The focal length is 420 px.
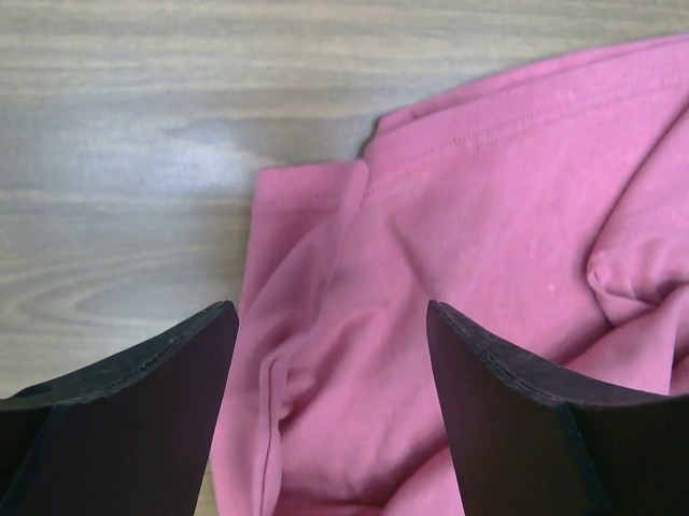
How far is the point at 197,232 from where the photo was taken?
190 mm

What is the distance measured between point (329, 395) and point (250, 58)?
0.535 ft

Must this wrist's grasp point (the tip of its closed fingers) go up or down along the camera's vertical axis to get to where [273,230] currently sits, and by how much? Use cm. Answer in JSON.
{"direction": "up", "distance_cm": 3.1}

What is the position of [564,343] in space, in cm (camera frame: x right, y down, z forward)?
(12.2, 4.5, 23.4)

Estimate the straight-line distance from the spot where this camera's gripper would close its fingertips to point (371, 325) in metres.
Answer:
0.068

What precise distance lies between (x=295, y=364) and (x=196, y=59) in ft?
0.475

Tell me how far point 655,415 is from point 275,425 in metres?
0.182

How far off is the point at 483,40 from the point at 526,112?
0.039 m

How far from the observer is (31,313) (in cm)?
18.7

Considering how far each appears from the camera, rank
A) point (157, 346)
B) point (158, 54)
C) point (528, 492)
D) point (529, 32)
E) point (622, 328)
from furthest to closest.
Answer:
1. point (622, 328)
2. point (529, 32)
3. point (158, 54)
4. point (157, 346)
5. point (528, 492)

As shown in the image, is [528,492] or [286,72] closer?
[528,492]

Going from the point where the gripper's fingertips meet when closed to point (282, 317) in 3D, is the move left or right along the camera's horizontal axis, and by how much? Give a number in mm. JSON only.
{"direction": "left", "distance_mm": 24}

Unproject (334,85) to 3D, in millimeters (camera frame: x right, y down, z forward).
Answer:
(-6, -79, 184)

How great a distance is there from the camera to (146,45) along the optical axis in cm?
16.9

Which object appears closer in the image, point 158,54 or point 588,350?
point 158,54

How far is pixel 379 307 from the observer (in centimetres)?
21.2

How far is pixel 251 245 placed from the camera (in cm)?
19.0

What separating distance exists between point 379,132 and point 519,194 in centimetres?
7.6

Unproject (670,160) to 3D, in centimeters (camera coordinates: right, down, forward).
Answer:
(16.8, -5.4, 21.6)

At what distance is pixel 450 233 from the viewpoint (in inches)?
8.10

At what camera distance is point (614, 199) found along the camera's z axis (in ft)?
0.714

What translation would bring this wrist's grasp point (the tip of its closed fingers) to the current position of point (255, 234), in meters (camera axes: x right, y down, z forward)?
(-0.035, -0.029, 0.040)

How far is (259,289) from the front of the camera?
192 mm

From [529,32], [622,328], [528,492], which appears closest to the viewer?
[528,492]

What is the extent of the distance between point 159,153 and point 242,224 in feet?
0.150

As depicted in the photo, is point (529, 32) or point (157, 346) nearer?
point (157, 346)

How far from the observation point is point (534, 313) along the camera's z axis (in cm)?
22.7
